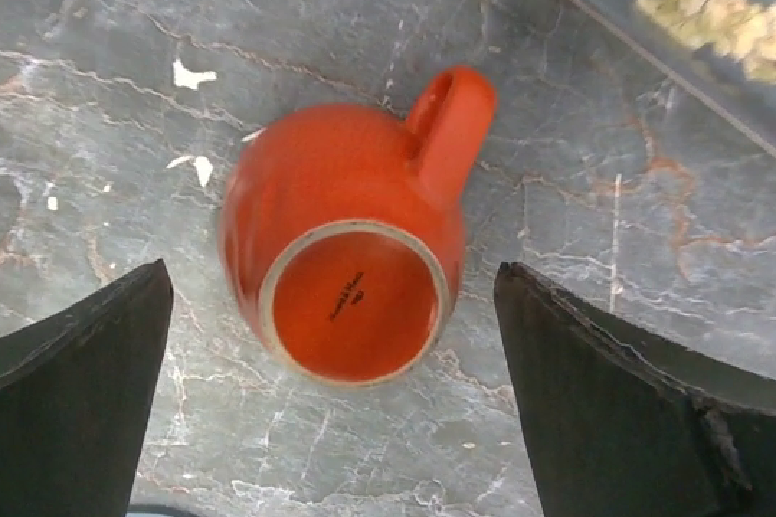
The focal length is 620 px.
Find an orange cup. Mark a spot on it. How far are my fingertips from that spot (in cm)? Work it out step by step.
Where the fingertips would meet: pixel (331, 275), depth ≈ 15.0 cm
Orange cup: pixel (343, 216), depth ≈ 12.0 cm
Ahead = object depth − fingertip depth = 12.0 − 15.0 = -3.0 cm
Right of the fingertips ≈ 0.3 cm
Down from the fingertips ≈ -1.5 cm
Total distance = √(ahead² + right² + down²) = √((-3.0)² + 0.3² + (-1.5)²) = 3.4 cm
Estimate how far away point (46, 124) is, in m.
0.163
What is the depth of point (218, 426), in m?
0.194
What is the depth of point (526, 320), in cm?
12.8
